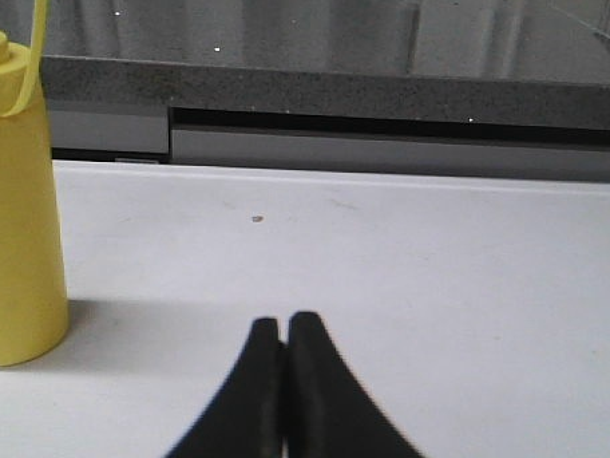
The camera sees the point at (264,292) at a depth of 43.6 centimetres.
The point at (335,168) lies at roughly 60.5 centimetres from the camera.
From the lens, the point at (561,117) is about 57.0 centimetres away.
